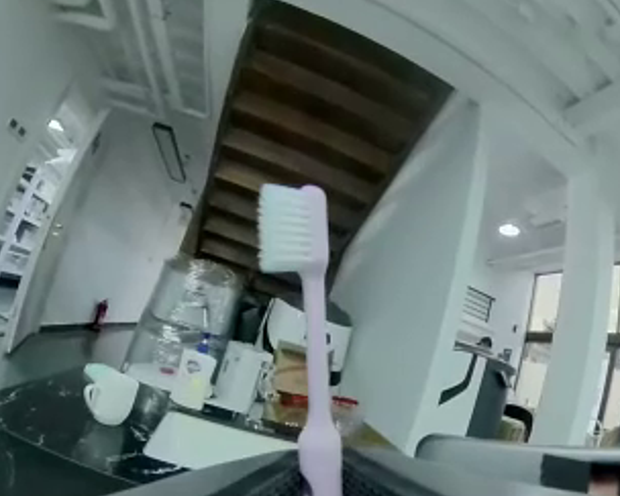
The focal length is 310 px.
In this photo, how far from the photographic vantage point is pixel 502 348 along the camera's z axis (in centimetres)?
624.5

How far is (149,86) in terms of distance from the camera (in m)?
2.453

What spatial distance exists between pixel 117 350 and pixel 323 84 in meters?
3.374

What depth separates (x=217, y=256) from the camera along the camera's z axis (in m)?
2.927

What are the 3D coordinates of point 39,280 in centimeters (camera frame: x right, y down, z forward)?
(-219.4, 17.0, 205.5)

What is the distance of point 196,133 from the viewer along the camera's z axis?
337.5 cm

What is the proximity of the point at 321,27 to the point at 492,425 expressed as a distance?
2.560 meters

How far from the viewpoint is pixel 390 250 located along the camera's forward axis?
2.073 m

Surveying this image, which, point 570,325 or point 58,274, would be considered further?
point 58,274

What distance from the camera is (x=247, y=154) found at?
222.2cm

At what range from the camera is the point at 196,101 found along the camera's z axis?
269.0 centimetres

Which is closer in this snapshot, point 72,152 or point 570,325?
point 570,325

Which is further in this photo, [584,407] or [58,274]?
[58,274]

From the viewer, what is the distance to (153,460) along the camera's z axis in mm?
392

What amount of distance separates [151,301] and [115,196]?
218.7 centimetres

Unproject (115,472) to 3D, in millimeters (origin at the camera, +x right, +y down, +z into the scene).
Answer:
(-274, 293, 310)

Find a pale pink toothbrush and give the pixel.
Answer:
(317, 403)

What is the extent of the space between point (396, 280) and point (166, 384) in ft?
4.535
